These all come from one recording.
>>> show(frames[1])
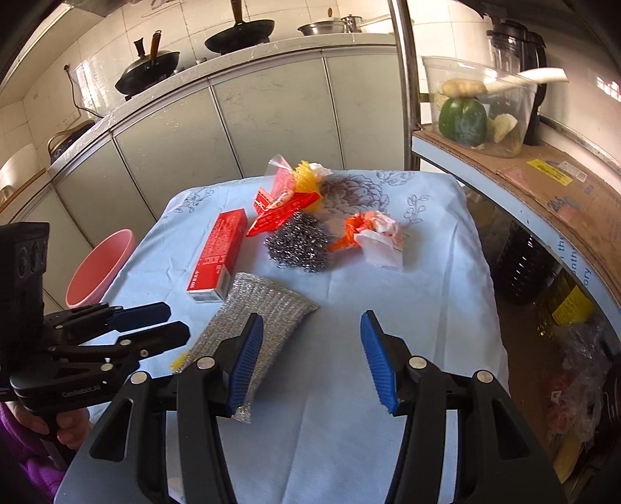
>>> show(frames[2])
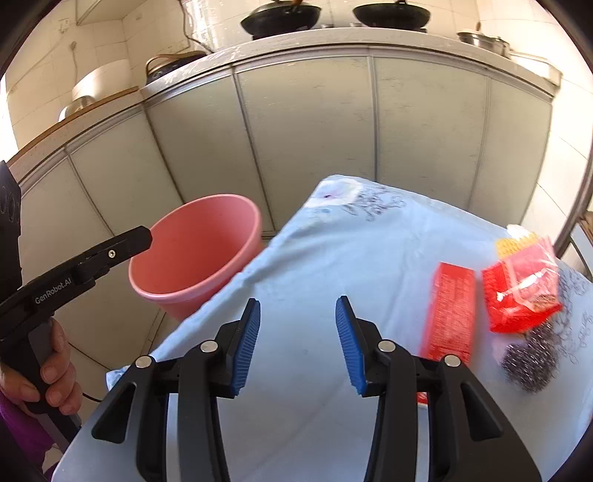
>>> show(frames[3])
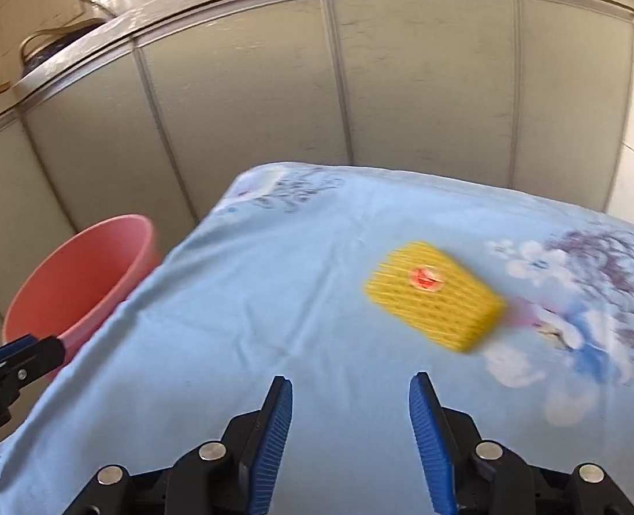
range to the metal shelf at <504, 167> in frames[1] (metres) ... 0.258
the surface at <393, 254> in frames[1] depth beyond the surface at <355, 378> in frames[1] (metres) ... 0.049
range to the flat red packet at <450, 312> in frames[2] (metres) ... 0.157
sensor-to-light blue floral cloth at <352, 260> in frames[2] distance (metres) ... 0.249
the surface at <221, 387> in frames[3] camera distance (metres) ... 0.201
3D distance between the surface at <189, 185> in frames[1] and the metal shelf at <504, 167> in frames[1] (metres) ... 0.921
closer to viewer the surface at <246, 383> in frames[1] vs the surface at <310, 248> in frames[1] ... surface at <246, 383> in frames[1]
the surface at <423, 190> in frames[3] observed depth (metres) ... 0.303
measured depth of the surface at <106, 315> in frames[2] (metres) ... 0.490
